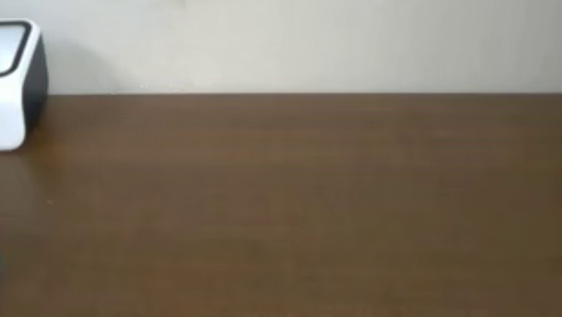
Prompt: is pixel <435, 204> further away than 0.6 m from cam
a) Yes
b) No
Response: b) No

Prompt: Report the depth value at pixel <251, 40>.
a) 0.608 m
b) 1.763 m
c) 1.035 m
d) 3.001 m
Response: a) 0.608 m

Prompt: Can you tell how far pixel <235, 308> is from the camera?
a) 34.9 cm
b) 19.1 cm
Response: a) 34.9 cm

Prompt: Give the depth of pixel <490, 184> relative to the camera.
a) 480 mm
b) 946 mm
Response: a) 480 mm

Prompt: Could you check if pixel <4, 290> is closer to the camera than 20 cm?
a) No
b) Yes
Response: a) No

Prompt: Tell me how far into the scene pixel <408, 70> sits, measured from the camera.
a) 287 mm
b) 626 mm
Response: b) 626 mm

